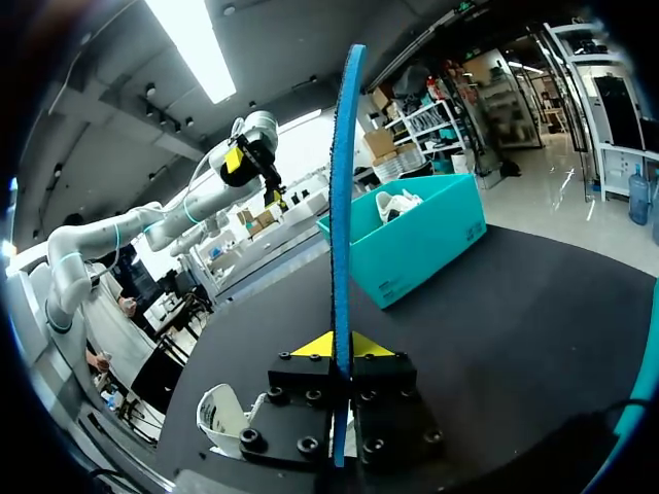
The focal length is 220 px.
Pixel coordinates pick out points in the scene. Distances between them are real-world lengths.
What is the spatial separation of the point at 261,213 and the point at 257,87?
261.8 cm

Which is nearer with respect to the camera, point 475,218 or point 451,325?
point 451,325

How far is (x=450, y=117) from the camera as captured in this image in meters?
2.338

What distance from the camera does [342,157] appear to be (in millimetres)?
71

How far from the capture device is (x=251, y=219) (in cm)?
403.0

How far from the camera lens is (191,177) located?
3763 mm

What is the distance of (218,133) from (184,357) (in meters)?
4.466

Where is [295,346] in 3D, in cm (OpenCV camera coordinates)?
(-9.9, 18.9, 40.4)

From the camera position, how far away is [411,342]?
28.4 centimetres

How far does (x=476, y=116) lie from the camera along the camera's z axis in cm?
213.9

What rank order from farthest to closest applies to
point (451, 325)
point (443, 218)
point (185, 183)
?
point (185, 183)
point (443, 218)
point (451, 325)

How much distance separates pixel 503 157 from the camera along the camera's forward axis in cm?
241.7

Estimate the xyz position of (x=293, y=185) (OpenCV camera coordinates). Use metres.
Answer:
(-0.918, -1.245, 3.770)

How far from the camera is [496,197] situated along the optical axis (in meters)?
2.132

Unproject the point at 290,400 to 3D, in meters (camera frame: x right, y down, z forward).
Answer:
(-0.020, 0.054, 0.065)

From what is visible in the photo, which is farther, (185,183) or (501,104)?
(185,183)

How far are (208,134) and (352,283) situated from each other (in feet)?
16.512

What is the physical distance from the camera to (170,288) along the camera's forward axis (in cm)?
378.8

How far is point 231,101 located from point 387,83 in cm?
317.8

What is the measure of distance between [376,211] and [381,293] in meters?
0.398

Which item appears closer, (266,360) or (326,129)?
(266,360)

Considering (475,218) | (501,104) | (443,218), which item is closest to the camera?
(443,218)

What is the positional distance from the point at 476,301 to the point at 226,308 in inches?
36.86
